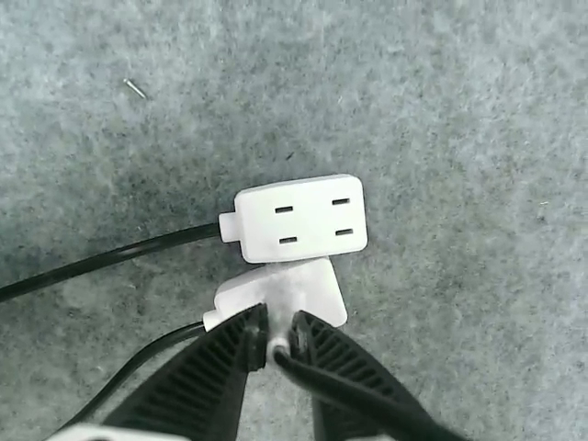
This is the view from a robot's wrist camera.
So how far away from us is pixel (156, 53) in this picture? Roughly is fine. 15 centimeters
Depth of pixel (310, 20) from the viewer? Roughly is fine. 15 centimeters
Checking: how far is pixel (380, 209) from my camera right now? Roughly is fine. 17 centimeters
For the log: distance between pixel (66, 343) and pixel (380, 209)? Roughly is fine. 15 centimeters
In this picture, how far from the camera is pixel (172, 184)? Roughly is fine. 16 centimeters
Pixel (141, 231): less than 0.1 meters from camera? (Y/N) N
